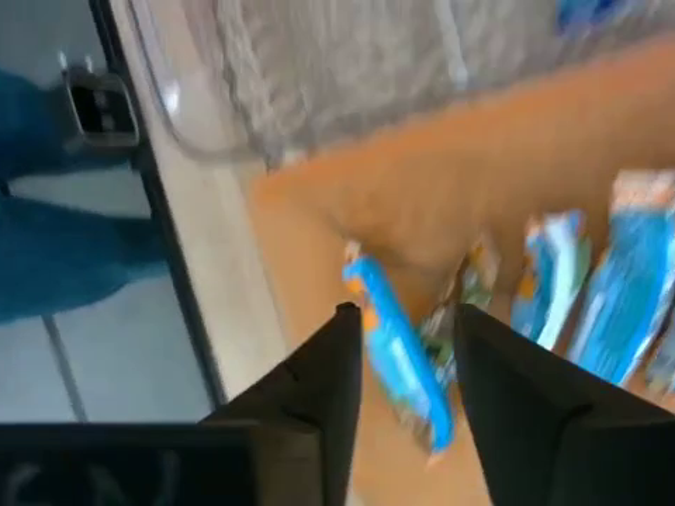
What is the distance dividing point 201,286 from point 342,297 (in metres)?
0.142

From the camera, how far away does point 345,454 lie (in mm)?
83

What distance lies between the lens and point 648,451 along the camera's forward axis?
0.043m

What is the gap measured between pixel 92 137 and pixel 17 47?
1794 millimetres

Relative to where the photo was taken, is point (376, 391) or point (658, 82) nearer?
point (658, 82)

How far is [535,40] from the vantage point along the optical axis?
0.219 m

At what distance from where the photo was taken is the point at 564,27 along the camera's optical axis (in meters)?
0.211

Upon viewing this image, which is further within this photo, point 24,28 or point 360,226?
point 24,28

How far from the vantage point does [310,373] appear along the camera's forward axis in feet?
0.233

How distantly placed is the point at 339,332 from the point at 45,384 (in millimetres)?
2298

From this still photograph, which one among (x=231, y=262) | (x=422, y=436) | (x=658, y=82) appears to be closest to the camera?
(x=658, y=82)

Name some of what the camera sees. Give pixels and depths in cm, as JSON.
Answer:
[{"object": "blue-wrapped granola bar", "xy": [401, 352], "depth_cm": 24.4}, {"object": "orange bin", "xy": [346, 211], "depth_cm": 28.6}]

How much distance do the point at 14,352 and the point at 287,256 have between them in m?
2.222

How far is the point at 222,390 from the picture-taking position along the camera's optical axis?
374 millimetres

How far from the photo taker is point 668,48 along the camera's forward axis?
195 mm

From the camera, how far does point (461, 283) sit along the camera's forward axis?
0.248m

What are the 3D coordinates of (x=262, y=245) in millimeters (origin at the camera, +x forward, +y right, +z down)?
(235, -37, -4)

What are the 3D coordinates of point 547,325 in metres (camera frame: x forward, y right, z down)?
(0.215, 0.102, 0.035)
